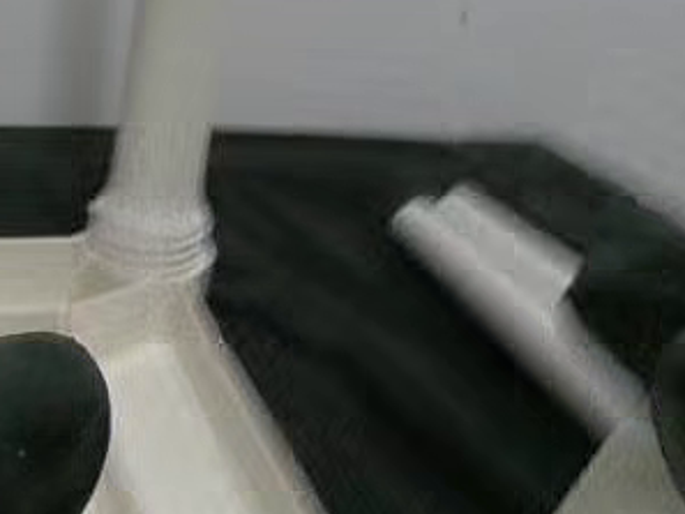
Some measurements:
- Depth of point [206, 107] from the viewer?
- Roughly 35.1 centimetres
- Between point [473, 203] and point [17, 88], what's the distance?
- Roughly 26.2 centimetres
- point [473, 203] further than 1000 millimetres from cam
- Nope
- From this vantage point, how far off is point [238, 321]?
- Roughly 41.0 centimetres
